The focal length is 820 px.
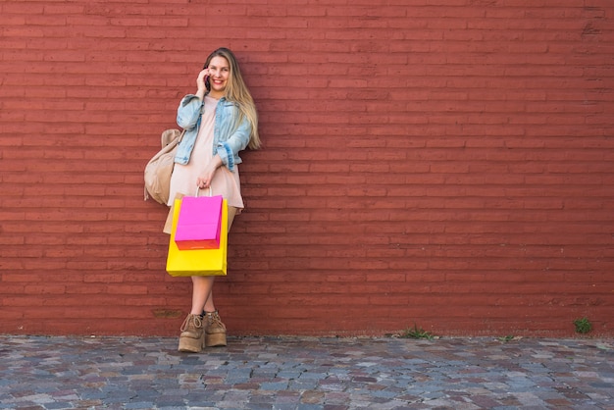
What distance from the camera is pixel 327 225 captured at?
6426 millimetres

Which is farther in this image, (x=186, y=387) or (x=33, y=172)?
(x=33, y=172)

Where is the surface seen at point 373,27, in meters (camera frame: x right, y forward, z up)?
(0.51, 6.40, 1.38)

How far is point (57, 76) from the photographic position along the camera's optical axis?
635 cm

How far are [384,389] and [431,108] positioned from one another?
2453 mm

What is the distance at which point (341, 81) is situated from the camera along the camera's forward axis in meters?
6.41

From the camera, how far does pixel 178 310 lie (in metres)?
6.42

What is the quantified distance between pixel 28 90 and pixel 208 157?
1535mm

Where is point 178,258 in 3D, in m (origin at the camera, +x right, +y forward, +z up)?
(-0.88, 5.59, -0.36)

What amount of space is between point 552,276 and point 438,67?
6.14 ft

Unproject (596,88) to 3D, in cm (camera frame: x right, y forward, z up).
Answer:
(227, 646, 91)

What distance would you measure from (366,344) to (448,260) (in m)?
0.94

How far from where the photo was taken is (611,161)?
6484 millimetres

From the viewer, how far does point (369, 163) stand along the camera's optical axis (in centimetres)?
643

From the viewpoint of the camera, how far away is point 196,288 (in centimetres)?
601

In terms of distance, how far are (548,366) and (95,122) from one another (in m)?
3.78

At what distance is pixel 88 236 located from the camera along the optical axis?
639 cm

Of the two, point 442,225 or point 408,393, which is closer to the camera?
point 408,393

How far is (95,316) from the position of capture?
21.0ft

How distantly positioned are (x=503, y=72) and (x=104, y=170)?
320 centimetres
